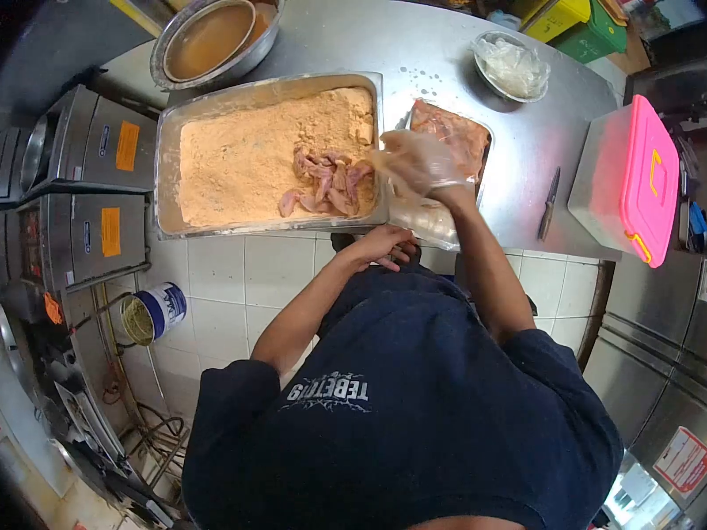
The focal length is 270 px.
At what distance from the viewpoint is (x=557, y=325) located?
56.96 inches

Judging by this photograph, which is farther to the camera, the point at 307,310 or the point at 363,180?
the point at 363,180

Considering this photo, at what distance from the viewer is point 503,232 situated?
0.61 m

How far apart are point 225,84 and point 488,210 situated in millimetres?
772

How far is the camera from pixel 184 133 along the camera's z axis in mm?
534

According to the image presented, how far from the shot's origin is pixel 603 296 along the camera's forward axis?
4.143 ft

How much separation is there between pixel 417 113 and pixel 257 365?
0.56 meters

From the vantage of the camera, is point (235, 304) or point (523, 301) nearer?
point (523, 301)

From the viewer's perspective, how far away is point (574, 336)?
145.2 cm

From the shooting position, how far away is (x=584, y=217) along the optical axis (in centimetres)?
53.8

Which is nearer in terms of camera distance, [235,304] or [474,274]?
[474,274]

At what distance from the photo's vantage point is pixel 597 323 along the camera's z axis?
50.38 inches

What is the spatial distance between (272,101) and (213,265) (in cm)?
115.3

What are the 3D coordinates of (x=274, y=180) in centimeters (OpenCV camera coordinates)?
(-18.2, -19.1, 58.2)

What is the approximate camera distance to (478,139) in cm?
50.5

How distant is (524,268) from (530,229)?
3.269 feet

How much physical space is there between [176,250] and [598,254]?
201.8 cm

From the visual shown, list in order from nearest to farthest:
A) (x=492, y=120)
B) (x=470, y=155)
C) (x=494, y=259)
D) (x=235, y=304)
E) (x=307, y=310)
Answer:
(x=494, y=259) < (x=307, y=310) < (x=470, y=155) < (x=492, y=120) < (x=235, y=304)

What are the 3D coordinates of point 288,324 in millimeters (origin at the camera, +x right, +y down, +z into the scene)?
(-102, 93, 416)

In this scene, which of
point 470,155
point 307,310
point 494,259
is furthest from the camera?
point 470,155

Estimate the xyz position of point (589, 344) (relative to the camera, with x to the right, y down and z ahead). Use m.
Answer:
(1.625, 0.553, 1.296)

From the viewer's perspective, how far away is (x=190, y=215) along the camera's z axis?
0.59 meters

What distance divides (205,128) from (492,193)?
74.2 cm
